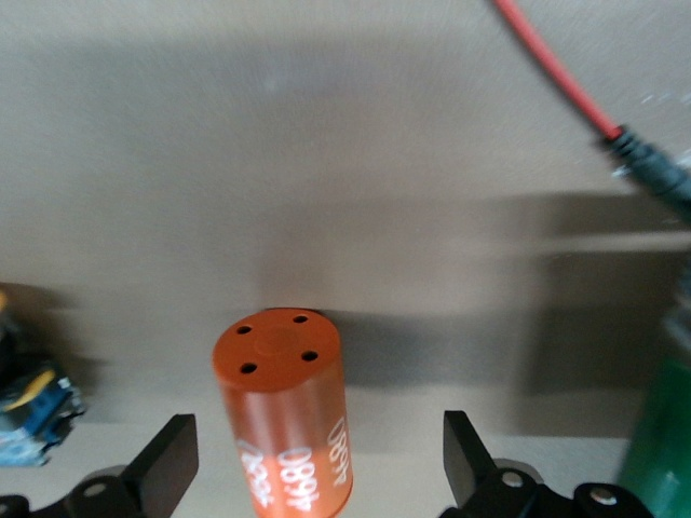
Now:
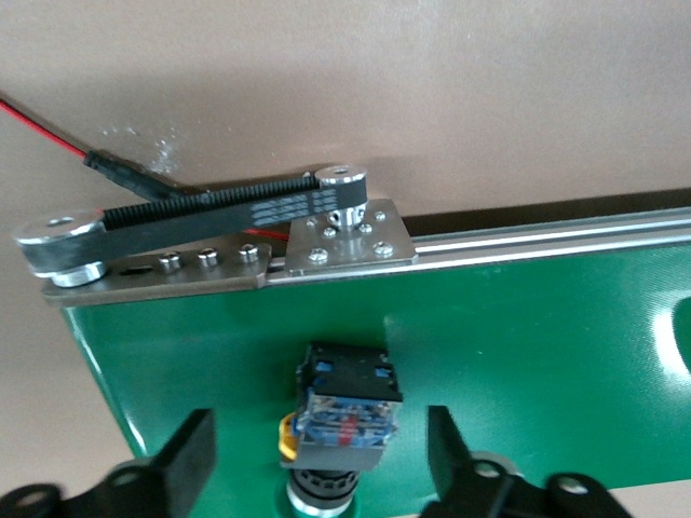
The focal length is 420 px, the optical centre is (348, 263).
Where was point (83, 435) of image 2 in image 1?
[378, 482]
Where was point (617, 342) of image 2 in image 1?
out of view
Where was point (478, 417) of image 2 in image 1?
out of view
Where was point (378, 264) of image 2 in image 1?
out of view
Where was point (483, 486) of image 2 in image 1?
on the gripper
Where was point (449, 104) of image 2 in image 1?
out of view
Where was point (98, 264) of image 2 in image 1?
out of view
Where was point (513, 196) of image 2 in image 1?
out of view
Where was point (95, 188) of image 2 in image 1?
[579, 181]
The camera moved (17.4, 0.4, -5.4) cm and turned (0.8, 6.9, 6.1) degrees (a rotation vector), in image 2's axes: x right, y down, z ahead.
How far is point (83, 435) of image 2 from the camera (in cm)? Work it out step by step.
Match in image 1: (378, 482)
Lens distortion: small
Without the rotation = (378, 482) rotated by (-0.8, -6.9, -6.1) degrees = (351, 487)
Parallax in x = 351 - 83 = 268 px
Pixels from centre = 351 - 348 = 3 px
Depth = (focal length × move right - pixels from centre × move ahead) / parallax = (420 × 17.4 - 3 × (-5.4)) / 268 = (7308 - (-16.2)) / 268 = 7324.2 / 268 = 27.3 cm
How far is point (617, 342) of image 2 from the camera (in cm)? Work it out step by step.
Match in image 1: out of view, so can't triangulate
Depth by eye ≈ 17.5 cm
